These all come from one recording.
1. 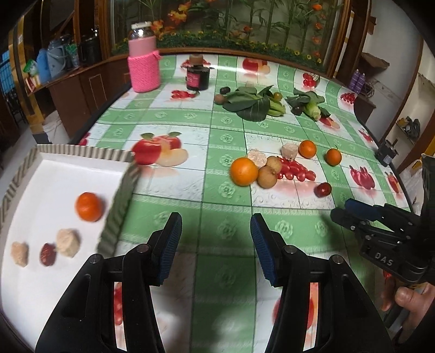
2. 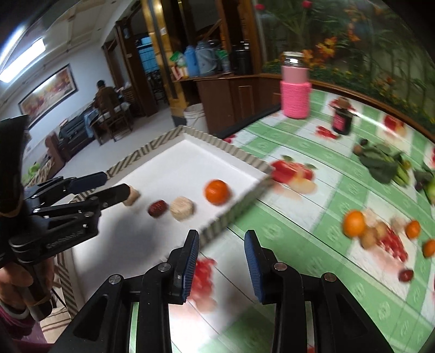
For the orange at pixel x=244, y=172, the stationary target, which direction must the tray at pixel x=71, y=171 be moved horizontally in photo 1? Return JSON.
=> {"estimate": "right"}
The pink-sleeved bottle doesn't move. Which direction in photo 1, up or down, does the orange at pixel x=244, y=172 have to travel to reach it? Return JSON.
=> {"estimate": "up"}
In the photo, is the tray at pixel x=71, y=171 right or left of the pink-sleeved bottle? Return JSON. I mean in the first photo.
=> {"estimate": "left"}
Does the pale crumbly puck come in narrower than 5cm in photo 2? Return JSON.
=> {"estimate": true}
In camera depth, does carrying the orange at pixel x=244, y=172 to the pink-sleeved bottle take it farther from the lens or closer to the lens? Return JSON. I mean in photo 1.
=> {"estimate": "farther"}
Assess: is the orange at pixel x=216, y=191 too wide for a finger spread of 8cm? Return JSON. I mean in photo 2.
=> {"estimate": false}
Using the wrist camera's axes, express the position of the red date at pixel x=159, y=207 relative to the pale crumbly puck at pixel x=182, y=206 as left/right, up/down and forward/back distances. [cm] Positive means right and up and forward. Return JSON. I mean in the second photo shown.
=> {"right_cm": -3.4, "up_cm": -0.3, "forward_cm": 1.0}
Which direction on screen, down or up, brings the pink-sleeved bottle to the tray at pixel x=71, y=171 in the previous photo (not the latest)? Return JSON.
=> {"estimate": "down"}
